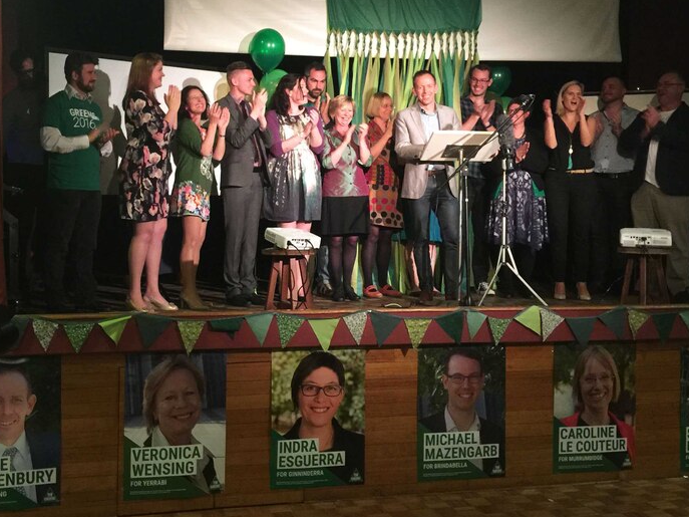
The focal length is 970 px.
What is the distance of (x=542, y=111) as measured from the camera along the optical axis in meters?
7.65

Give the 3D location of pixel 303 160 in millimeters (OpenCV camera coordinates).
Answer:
(-260, -622, 6123)

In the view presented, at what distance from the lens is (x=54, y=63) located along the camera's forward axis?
6053 mm

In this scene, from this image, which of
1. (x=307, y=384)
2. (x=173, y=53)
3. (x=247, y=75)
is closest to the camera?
(x=307, y=384)

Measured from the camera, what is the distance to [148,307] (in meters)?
5.49

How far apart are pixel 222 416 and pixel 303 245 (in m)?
1.15

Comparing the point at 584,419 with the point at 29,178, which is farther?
the point at 29,178

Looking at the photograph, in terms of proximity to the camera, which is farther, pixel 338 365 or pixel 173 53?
pixel 173 53

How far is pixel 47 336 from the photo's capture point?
4.59 m

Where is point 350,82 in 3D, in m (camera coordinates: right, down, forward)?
(0.05, -1.31, 7.22)

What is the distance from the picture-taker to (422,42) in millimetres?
7227

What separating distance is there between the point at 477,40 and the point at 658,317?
112 inches

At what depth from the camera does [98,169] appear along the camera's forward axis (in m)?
5.55

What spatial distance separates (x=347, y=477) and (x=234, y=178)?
6.50 ft

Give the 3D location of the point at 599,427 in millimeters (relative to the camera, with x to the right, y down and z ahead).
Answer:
(1404, 928, 5329)

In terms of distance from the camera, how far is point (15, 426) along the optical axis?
15.0 ft

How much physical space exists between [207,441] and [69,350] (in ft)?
2.68

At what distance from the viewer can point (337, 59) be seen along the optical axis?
23.5 ft

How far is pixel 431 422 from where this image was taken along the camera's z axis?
16.9ft

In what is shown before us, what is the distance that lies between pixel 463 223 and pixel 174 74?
2.38 m

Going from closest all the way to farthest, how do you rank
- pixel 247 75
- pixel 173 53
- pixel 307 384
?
pixel 307 384
pixel 247 75
pixel 173 53

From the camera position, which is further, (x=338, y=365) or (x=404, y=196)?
(x=404, y=196)

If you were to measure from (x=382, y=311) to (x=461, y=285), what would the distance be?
1.08m
